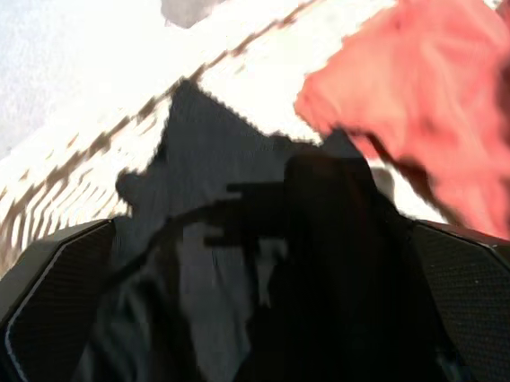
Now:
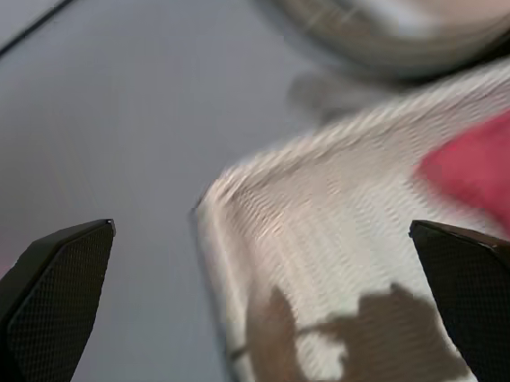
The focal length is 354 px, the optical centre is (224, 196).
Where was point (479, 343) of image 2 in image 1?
on the gripper
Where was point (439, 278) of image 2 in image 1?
on the gripper
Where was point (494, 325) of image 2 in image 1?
on the gripper
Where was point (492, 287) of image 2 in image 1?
on the gripper
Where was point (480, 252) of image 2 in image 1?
on the gripper
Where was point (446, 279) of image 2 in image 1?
on the gripper
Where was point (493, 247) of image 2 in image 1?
on the gripper
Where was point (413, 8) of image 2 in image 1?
out of view
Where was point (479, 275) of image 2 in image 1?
on the gripper
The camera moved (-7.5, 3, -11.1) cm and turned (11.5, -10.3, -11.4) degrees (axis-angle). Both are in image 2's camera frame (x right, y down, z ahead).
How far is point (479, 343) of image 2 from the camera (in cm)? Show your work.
Match in image 1: it moves with the camera, so can't triangulate
Estimated depth ≈ 8.1 cm
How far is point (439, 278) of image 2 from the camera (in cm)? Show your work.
Match in image 1: it moves with the camera, so can't triangulate
Estimated depth ≈ 9.6 cm
